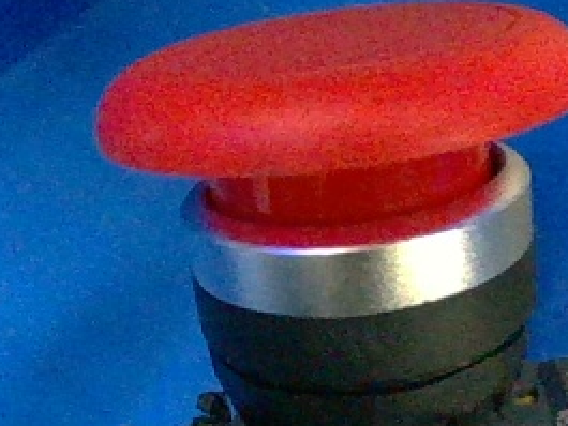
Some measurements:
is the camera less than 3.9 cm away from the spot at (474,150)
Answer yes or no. no
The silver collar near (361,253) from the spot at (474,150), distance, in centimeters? Roughly 1.4 cm.
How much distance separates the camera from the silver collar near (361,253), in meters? 0.064 m.
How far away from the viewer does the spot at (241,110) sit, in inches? Depth: 2.5 in.
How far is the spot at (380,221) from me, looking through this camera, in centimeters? Somewhere near 6.7 cm.
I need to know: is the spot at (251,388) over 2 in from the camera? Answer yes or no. yes
